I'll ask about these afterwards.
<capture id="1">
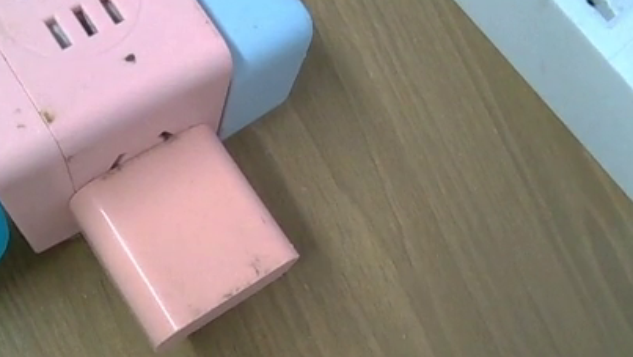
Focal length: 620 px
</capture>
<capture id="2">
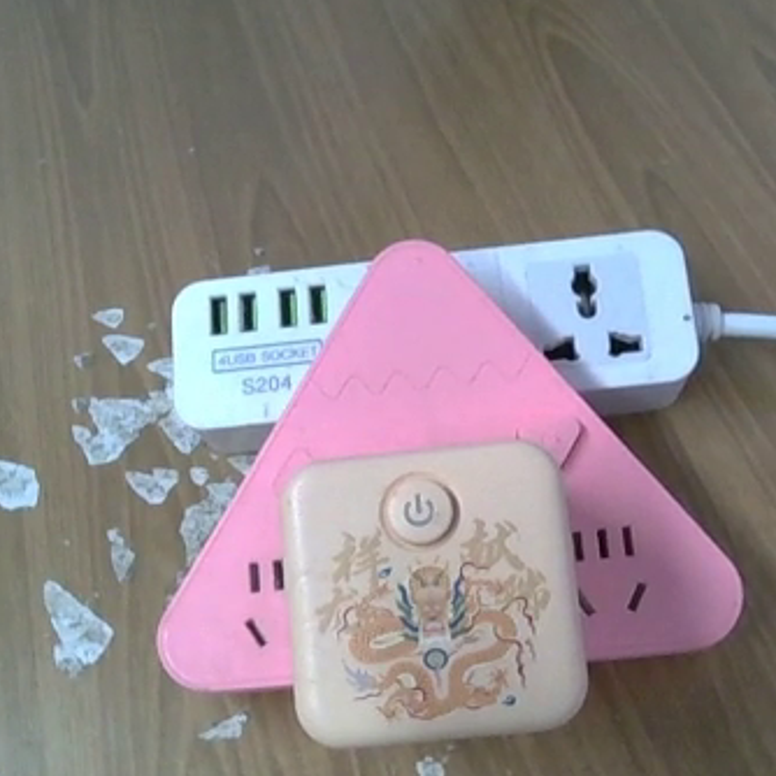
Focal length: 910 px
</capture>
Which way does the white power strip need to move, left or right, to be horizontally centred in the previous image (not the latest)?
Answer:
Left
